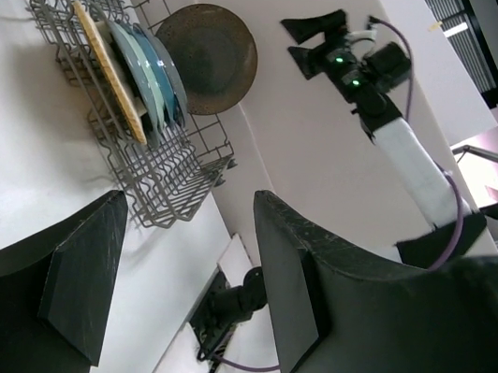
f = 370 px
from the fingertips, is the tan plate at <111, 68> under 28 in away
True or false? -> true
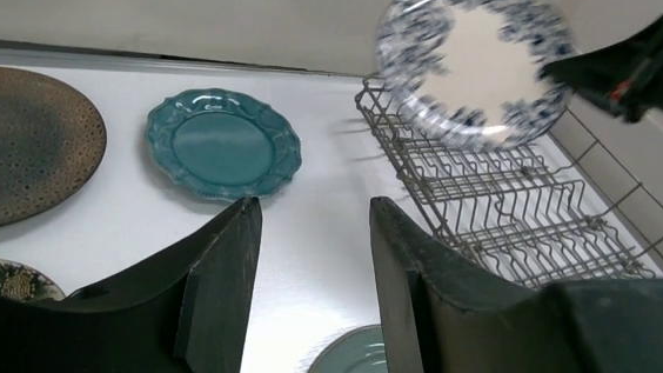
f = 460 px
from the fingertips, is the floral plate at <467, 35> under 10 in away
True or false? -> false
